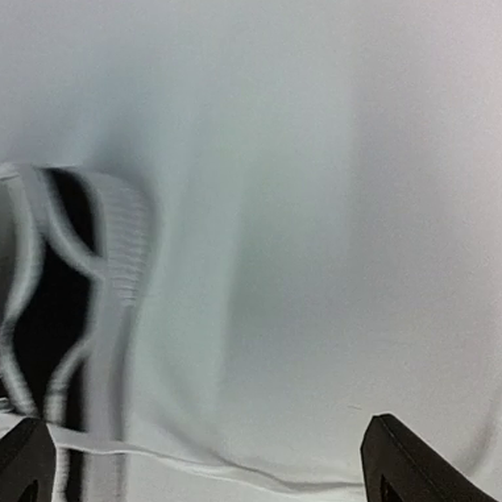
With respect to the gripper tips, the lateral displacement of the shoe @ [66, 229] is 6.3 centimeters to the left.
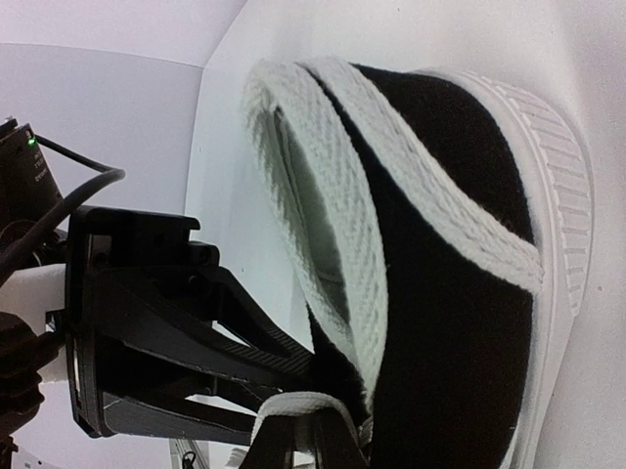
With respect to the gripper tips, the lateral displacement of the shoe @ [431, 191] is 1.9 centimeters to the right.
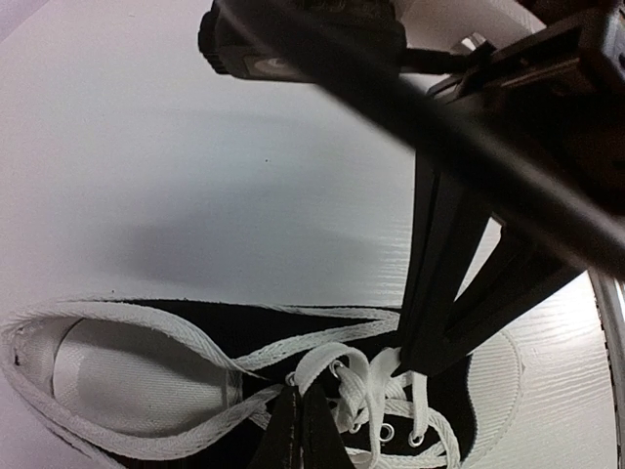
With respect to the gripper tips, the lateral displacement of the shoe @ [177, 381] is 5.2 centimeters to the left.
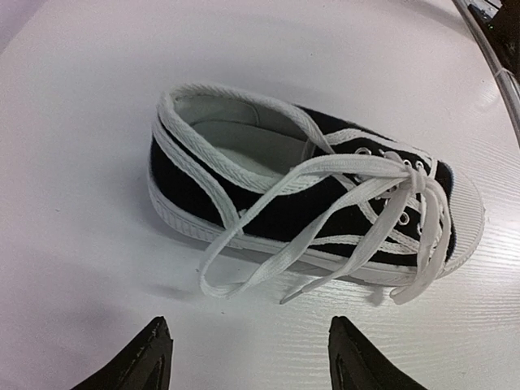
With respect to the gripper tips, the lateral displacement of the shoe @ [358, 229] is 5.5 centimeters to the right.
